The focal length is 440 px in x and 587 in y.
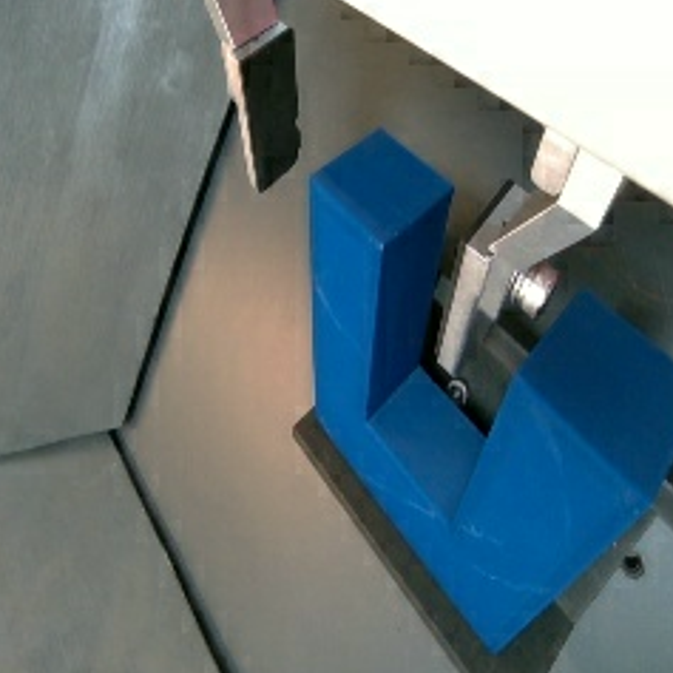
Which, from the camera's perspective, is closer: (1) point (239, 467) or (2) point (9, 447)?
(1) point (239, 467)

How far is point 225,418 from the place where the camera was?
0.284 meters

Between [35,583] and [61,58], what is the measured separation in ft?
0.854

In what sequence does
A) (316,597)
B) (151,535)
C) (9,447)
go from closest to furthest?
(316,597), (151,535), (9,447)

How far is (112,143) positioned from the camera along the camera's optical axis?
277 millimetres

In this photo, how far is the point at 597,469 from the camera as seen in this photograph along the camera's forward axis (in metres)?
0.087

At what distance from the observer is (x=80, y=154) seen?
0.913 ft

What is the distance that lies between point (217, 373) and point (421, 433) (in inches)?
6.59

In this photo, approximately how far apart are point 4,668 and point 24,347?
0.517 feet

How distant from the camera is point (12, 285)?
30.1cm

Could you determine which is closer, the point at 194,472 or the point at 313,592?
the point at 313,592

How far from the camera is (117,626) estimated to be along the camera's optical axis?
11.29 inches

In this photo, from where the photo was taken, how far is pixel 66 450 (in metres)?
0.347

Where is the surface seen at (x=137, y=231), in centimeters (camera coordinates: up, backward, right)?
(5.3, -29.5, -13.3)

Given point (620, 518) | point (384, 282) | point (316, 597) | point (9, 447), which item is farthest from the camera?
point (9, 447)

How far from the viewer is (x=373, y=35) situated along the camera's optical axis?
225 millimetres

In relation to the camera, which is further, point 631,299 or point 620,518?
point 631,299

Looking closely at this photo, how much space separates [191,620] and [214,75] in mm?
261

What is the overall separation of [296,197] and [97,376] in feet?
0.619

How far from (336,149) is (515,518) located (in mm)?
171

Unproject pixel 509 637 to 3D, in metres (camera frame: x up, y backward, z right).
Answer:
(-0.074, -0.144, 0.056)

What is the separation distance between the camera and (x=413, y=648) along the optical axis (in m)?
0.209

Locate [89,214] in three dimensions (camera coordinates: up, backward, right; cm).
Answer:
(6.1, -29.0, -16.3)
